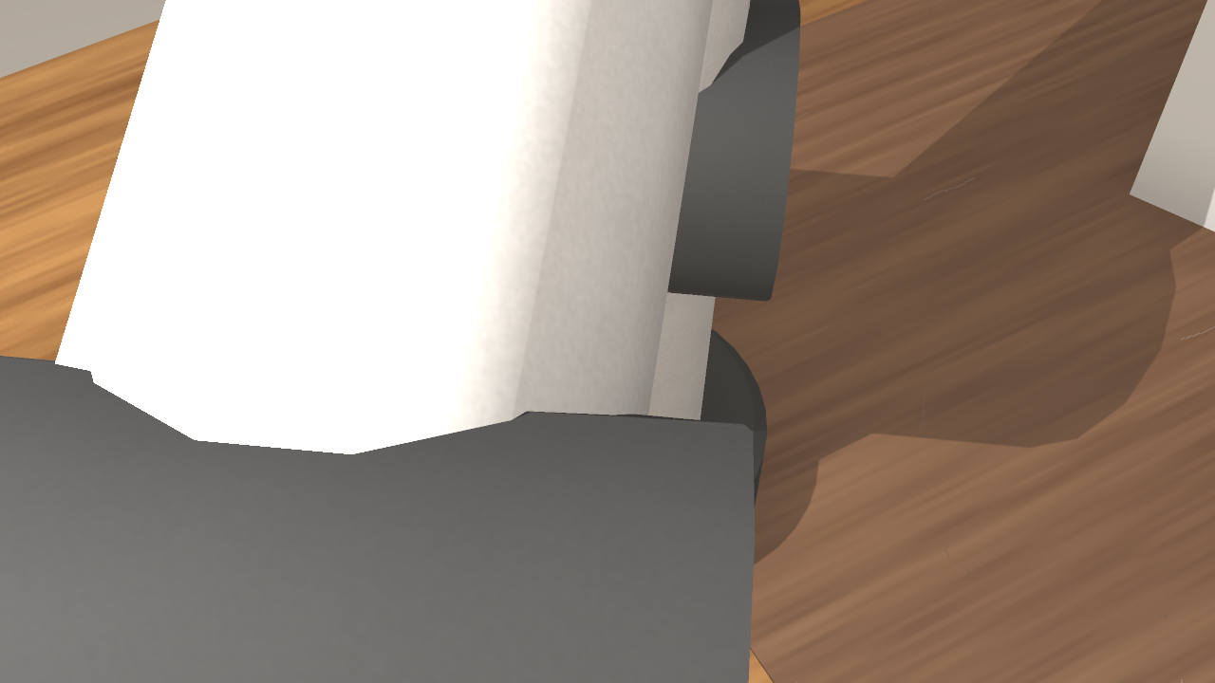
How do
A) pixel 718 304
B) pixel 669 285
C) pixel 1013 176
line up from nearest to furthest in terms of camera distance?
pixel 669 285
pixel 718 304
pixel 1013 176

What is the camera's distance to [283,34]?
0.136 meters

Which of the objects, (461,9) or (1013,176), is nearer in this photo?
(461,9)

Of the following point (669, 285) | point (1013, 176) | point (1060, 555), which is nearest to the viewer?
point (669, 285)

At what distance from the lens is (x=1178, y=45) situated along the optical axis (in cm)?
60.8

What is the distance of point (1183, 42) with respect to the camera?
0.609 meters

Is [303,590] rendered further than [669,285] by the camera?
No

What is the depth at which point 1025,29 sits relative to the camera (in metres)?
0.611

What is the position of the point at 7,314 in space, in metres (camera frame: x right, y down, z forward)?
(-0.191, -0.009, 0.514)

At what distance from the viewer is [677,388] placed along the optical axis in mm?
411

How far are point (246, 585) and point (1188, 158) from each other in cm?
48.2

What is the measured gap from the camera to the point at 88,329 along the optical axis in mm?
135

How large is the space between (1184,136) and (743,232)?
9.87 inches

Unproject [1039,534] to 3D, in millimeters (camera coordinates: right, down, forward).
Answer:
(126, 56, 472)

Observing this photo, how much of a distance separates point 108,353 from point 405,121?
0.030m

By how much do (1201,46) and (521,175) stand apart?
42.4cm

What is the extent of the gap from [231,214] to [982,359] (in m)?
0.410

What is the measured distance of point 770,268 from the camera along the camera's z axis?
0.348 metres

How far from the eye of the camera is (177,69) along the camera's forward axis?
0.142 metres

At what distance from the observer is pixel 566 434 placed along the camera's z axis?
0.414 feet

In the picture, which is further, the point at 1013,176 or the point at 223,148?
the point at 1013,176

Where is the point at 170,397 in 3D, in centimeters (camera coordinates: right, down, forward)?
(-3.4, 0.4, 12.5)

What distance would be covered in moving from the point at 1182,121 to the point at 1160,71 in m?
0.079
